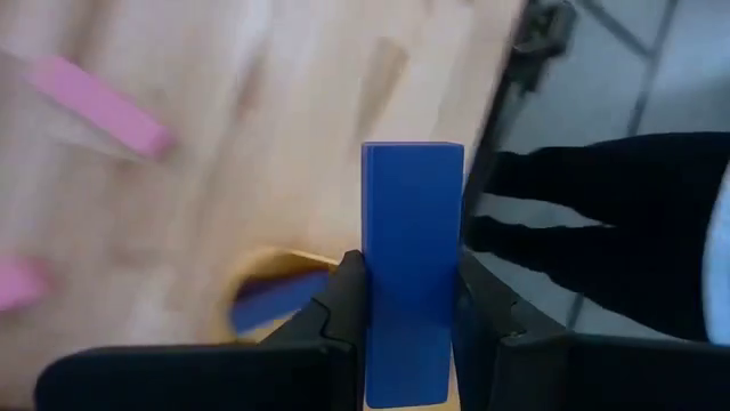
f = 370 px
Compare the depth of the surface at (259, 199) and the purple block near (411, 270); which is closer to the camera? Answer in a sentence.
Between the surface at (259, 199) and the purple block near (411, 270), the one more in the foreground is the purple block near (411, 270).

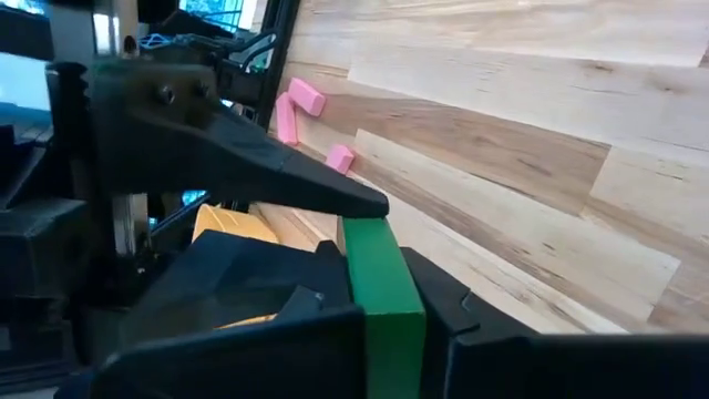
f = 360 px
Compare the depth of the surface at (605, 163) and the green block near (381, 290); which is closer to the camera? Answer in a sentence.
Between the surface at (605, 163) and the green block near (381, 290), the one more in the foreground is the green block near (381, 290).

